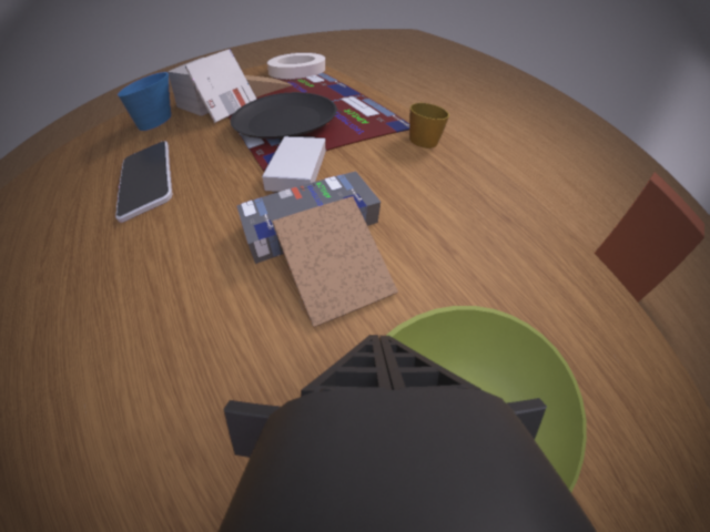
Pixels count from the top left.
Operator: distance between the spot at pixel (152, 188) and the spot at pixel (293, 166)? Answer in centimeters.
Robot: 16.4 cm
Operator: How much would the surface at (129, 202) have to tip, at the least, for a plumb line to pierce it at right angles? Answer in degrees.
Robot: 0°
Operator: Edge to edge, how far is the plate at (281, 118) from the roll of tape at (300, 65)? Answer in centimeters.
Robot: 12.3 cm
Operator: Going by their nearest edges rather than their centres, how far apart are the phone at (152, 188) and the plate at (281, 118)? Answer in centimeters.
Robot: 9.1 cm
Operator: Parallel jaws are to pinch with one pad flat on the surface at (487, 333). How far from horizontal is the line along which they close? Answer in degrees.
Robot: 43°
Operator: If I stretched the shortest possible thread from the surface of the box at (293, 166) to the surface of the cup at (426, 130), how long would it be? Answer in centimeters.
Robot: 10.7 cm
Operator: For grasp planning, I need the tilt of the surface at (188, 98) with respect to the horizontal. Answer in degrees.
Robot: 90°
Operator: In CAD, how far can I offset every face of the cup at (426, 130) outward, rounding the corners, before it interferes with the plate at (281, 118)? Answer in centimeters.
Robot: 9.2 cm
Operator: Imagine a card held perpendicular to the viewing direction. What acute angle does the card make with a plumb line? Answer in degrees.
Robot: 53°
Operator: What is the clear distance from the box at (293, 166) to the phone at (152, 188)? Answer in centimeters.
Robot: 10.7 cm
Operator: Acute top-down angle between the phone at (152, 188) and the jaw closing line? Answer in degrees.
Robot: 59°
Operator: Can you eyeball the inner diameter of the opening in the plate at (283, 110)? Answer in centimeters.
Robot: 13.6 cm
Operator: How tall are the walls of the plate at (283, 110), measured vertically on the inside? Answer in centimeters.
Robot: 1.3 cm
